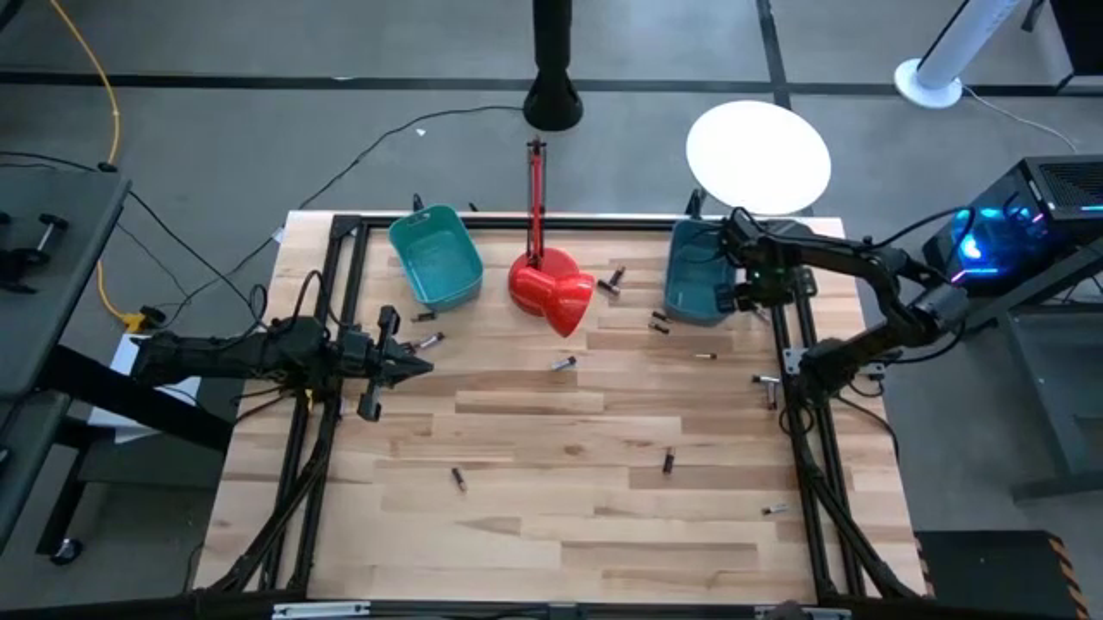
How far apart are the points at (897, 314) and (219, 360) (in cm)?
97.7
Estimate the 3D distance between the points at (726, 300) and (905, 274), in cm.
33.6
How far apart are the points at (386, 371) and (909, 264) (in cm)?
74.8
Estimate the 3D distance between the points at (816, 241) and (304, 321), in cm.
75.9
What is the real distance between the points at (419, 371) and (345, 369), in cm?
11.1
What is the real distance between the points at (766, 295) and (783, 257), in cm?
14.7
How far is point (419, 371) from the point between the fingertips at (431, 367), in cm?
2.0
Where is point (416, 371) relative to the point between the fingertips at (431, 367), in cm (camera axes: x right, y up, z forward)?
-2.2, -0.4, -1.1
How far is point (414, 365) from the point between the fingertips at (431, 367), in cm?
2.7
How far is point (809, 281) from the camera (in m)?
1.002
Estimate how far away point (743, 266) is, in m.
1.025
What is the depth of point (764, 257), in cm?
86.9
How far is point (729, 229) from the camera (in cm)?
96.0
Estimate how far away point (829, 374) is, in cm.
89.2
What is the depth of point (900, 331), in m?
0.699
